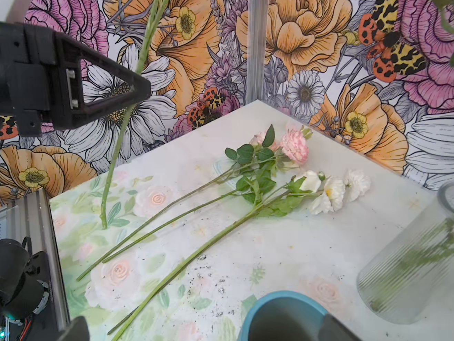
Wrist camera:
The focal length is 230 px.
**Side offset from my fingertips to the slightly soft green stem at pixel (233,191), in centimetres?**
Right: 7.6 centimetres

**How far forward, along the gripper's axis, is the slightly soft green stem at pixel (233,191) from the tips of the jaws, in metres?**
0.419 metres

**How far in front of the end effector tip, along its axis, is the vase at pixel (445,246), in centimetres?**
13.3 centimetres

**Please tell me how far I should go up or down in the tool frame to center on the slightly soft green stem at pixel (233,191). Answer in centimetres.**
Down: 14.5 centimetres

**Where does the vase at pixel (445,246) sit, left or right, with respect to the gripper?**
Right

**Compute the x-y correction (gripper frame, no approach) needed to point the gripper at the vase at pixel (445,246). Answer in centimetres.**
Right: 26.0 centimetres, down: 6.8 centimetres

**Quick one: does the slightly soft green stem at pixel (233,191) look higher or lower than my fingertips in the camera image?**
Higher

